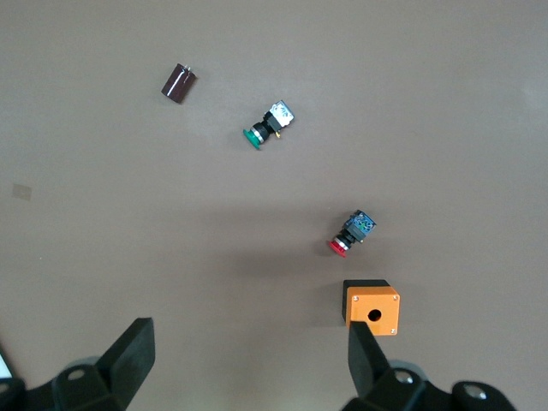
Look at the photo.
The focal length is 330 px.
Operator: I'd like the distance from the camera to the dark maroon cylinder. Report lengths in meters.
Robot: 0.495m
Operator: what length is the dark maroon cylinder
Report lengths in meters.
Robot: 0.052m
